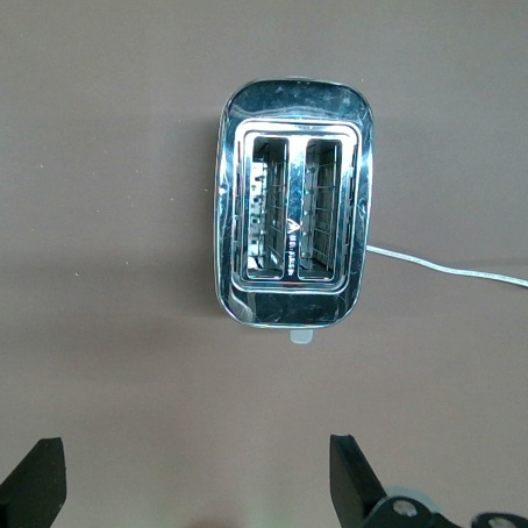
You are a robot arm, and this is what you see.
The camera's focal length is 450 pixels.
### My fingers vs the toaster near (293,221): how far apart, left to right, in meters? Answer in JSON. Positive means right.
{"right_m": 0.08}

### After going 0.2 m forward, am I still short of the toaster near (293,221)? Answer in JSON.
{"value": true}

### As viewed from the wrist camera, by how much is the toaster near (293,221) above or below the gripper's line, in meters? Answer in JSON. Positive means down.
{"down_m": -0.09}

